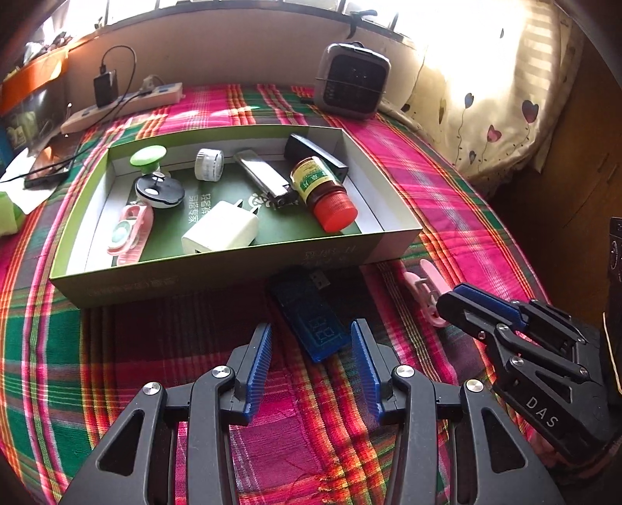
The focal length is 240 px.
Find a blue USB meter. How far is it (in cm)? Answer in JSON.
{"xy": [311, 315], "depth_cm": 12.4}
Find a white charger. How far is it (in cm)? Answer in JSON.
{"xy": [221, 232], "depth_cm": 13.0}
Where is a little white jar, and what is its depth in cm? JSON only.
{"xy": [210, 164], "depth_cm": 16.8}
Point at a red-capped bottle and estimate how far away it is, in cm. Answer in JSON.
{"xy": [325, 190], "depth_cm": 16.3}
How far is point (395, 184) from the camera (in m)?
0.250
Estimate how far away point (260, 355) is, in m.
0.090
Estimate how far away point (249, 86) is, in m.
0.394
